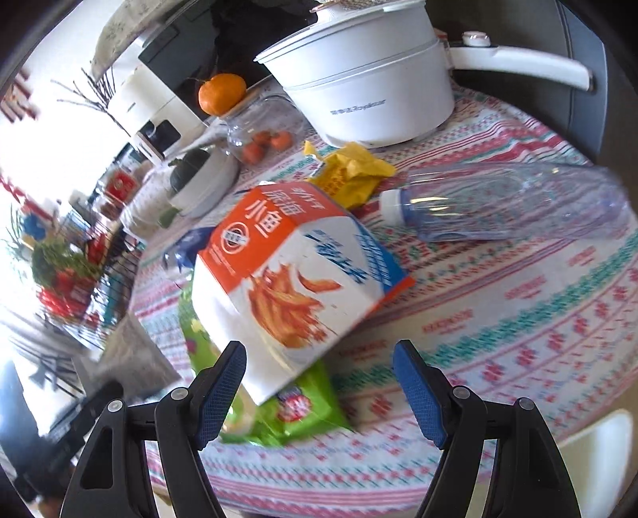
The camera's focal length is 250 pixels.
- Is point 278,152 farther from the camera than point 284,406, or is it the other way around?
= point 278,152
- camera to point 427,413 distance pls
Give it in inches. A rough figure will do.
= 3
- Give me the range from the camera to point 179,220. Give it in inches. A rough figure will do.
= 19
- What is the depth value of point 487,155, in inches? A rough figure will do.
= 8
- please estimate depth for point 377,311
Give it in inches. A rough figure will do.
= 8
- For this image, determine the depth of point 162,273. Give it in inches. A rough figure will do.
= 16
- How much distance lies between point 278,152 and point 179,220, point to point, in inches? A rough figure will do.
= 11
